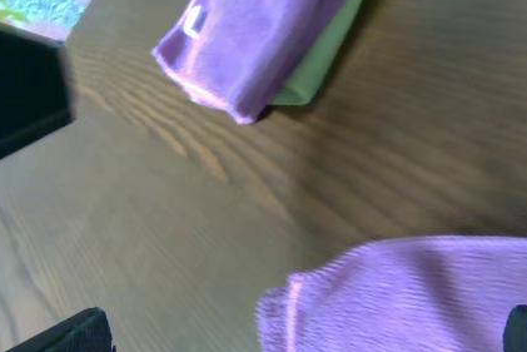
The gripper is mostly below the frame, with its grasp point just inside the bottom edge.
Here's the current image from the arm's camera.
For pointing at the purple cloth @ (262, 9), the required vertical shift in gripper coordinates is up.
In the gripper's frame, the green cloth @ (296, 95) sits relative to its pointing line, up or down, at 0.015m up.
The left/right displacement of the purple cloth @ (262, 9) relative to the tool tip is 0.028m to the left.
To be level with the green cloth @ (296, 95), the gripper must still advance 0.205m.
